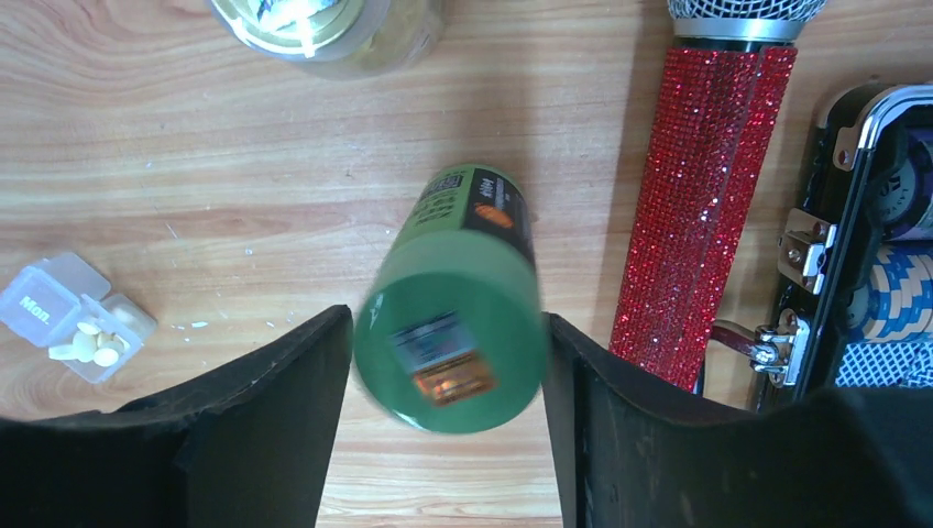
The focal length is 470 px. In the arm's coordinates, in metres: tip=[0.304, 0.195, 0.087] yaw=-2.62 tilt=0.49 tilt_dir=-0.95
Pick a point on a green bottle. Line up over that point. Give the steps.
Green bottle: pixel (451, 341)
Spot straight below the gripper: (443, 318)
Error right in the picture: about 0.005 m
Error up in the picture: about 0.013 m (measured parallel to the ground, though from here the point appears below the landing spot)
Picture right, in the arm's axes = (cos(yaw), sin(yaw)) = (cos(-2.62), sin(-2.62)) = (-0.867, -0.498)
Picture up, in the arm's axes = (-sin(yaw), cos(yaw)) = (0.498, -0.867)
Move = error right * picture right + error up * picture up = 0.005 * (-0.867, -0.498) + 0.013 * (0.498, -0.867) = (0.002, -0.014) m
New position = tip + move = (0.304, 0.195) + (0.002, -0.014) = (0.306, 0.181) m
Length of the move = sqrt(0.002^2 + (-0.014)^2) = 0.014 m
Lined up before moving (within 0.02 m)? 0.014 < 0.02, so yes
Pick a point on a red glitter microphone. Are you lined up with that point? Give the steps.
Red glitter microphone: pixel (733, 52)
Spot straight below the gripper: (443, 318)
Error right in the picture: about 0.088 m
Error up in the picture: about 0.076 m
Picture right, in the arm's axes = (cos(yaw), sin(yaw)) = (cos(-2.62), sin(-2.62)) = (-0.867, -0.498)
Picture up, in the arm's axes = (-sin(yaw), cos(yaw)) = (0.498, -0.867)
Move = error right * picture right + error up * picture up = 0.088 * (-0.867, -0.498) + 0.076 * (0.498, -0.867) = (-0.038, -0.110) m
New position = tip + move = (0.304, 0.195) + (-0.038, -0.110) = (0.266, 0.085) m
Length of the move = sqrt((-0.038)^2 + (-0.110)^2) = 0.116 m
Lined up (within 0.02 m)? 0.116 >= 0.02, so no
